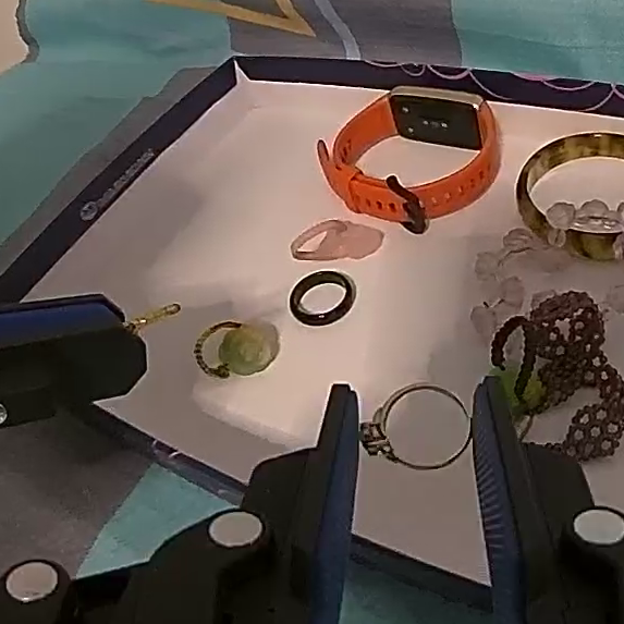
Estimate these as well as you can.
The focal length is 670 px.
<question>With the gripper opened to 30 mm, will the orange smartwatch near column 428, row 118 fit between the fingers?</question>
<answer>No.</answer>
